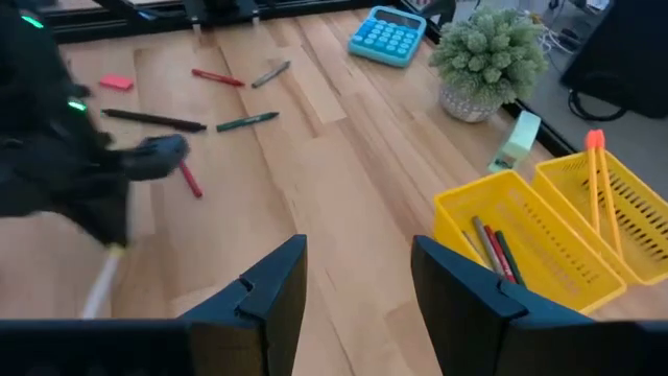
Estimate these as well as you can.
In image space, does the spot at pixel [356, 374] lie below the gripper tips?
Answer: Yes.
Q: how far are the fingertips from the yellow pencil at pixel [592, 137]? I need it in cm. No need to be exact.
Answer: Around 44 cm.
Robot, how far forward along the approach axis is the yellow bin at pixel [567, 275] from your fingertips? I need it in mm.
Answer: Around 189 mm.
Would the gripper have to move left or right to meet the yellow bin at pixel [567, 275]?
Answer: Right.
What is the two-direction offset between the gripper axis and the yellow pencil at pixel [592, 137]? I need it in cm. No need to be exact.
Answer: Right: 31 cm, down: 3 cm.
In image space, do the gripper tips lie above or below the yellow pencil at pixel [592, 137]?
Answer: Below.
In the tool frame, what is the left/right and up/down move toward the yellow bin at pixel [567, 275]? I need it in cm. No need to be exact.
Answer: Right: 22 cm, down: 14 cm.
